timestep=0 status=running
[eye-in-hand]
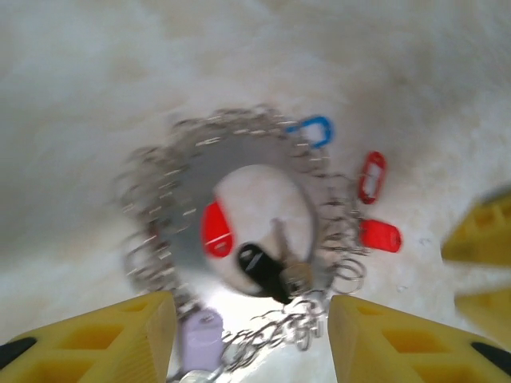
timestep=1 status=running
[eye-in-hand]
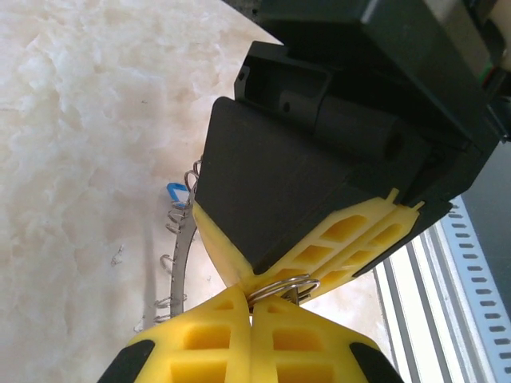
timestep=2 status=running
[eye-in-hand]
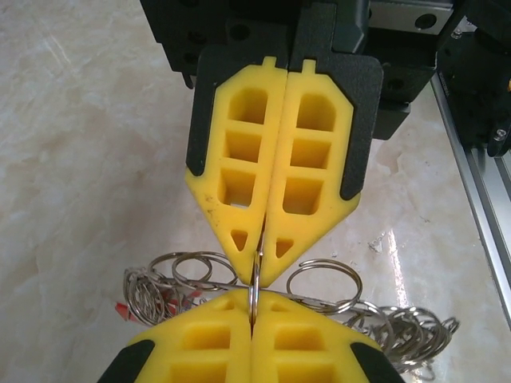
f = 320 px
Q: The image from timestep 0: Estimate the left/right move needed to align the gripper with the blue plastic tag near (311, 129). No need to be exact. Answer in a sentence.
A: Compared with the fingertips, the blue plastic tag near (311, 129) sits off to the side by 5cm right.
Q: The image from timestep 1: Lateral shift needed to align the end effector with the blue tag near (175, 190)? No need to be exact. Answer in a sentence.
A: Relative to the jaws, the side-to-side position of the blue tag near (175, 190) is 7cm left.
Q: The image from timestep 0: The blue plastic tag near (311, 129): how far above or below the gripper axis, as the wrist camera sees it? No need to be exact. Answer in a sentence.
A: In the tool frame, the up-or-down offset from the tool line to the blue plastic tag near (311, 129) is 1cm up.
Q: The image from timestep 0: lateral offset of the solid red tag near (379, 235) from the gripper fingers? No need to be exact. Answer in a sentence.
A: The horizontal offset in the image from the tool tip to the solid red tag near (379, 235) is 10cm right.
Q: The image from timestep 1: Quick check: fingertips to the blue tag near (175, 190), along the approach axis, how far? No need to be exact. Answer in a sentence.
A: Ignoring sideways offset, the blue tag near (175, 190) is ahead of the fingertips along the gripper's pointing direction by 17cm.
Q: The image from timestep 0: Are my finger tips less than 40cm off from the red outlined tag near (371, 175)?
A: yes
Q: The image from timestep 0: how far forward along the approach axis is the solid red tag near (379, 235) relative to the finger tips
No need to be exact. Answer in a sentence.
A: The forward offset of the solid red tag near (379, 235) from the gripper's fingertips along the approach axis is 14cm.
